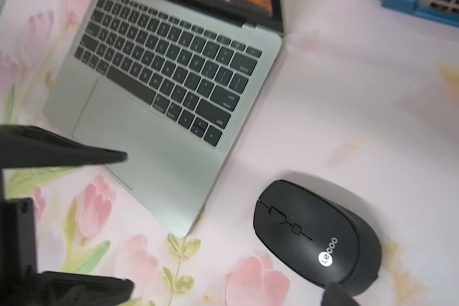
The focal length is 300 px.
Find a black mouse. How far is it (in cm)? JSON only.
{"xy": [314, 234], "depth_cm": 22.6}
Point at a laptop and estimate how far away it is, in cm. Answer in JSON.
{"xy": [175, 49], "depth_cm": 35.0}
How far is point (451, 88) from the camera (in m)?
0.223
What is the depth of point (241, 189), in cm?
29.2
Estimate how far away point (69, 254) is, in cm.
39.1
